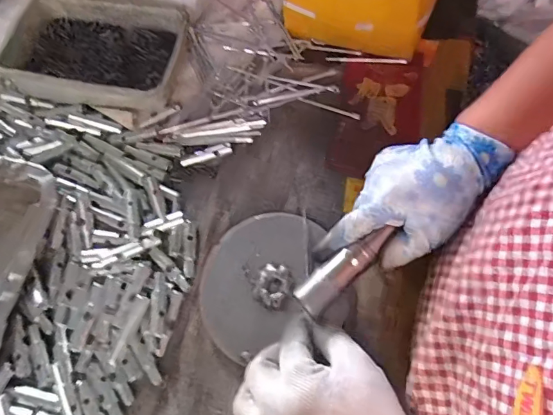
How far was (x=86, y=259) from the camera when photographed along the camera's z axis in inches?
16.55

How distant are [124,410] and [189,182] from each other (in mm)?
194

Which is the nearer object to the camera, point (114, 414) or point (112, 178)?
point (114, 414)

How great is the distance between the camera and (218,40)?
49.9 cm

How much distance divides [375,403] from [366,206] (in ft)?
0.442

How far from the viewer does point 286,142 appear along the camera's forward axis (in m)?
0.446

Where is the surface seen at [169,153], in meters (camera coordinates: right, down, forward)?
(-0.105, -0.056, 0.450)

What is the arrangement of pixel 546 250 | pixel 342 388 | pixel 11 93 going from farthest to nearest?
pixel 11 93, pixel 342 388, pixel 546 250

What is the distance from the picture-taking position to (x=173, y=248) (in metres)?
0.415

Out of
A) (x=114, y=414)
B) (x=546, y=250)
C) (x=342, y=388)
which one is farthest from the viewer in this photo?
(x=114, y=414)

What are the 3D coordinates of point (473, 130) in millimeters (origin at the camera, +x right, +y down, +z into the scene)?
(161, -63, 336)

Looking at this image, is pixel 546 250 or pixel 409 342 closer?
pixel 546 250

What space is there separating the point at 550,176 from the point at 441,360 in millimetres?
137

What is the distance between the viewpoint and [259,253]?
0.402 meters

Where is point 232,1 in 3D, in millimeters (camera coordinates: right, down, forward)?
(-57, -267, 547)

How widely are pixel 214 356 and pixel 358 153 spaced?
0.223m

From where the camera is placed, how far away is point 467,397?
0.265 metres

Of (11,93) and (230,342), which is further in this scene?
(11,93)

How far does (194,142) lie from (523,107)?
1.019ft

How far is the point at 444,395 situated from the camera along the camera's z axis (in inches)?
11.47

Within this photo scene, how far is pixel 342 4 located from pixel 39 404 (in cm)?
42.4

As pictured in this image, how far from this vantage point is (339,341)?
339mm

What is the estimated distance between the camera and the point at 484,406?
24.9 centimetres
